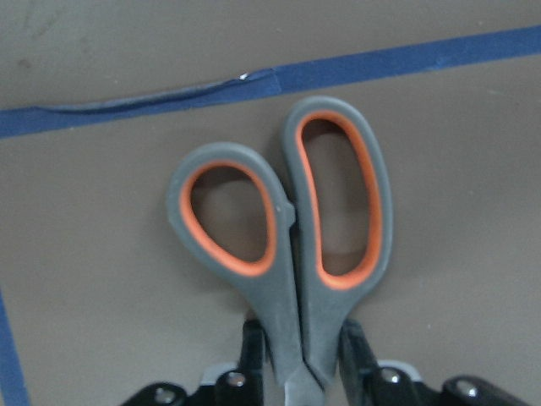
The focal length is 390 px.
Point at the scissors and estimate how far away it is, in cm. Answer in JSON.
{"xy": [301, 321], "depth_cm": 14.6}
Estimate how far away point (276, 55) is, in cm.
13.9
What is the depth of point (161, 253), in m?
0.15
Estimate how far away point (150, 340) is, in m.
0.15
